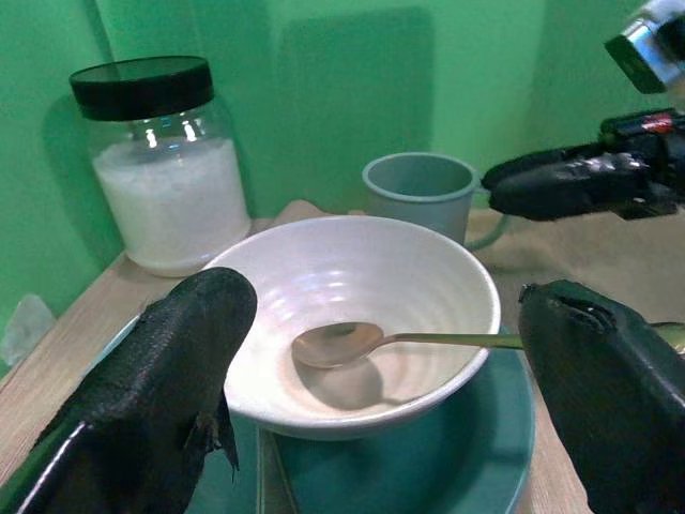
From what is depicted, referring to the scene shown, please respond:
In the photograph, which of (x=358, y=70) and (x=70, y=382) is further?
(x=358, y=70)

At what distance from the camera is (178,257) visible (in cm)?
35.3

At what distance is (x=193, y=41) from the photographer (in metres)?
0.359

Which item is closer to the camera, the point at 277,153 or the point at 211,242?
the point at 211,242

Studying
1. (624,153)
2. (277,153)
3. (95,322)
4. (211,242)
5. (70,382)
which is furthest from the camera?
(277,153)

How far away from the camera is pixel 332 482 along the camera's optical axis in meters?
0.202

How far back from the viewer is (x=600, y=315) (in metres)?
0.075

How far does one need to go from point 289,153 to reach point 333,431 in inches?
11.81

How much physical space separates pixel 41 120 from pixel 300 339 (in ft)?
0.809

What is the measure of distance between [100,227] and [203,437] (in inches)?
13.64

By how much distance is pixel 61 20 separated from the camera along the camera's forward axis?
0.329 meters

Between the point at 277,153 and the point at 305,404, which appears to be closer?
the point at 305,404

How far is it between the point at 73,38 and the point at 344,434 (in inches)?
14.28

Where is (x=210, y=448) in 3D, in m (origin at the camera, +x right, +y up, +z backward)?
(-0.024, -0.034, -0.078)

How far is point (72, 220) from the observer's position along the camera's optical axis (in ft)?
1.107

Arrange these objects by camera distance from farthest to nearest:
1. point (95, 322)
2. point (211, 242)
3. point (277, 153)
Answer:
point (277, 153) > point (211, 242) > point (95, 322)

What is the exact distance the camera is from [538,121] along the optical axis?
1.269 feet

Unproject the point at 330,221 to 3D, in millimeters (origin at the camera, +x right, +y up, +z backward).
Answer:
(-10, 24, -283)

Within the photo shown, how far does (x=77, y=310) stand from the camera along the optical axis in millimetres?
329

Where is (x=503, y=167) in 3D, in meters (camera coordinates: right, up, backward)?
(0.093, 0.053, -0.257)

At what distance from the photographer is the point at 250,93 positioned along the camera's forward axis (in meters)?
0.381

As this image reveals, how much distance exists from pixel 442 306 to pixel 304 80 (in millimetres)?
241
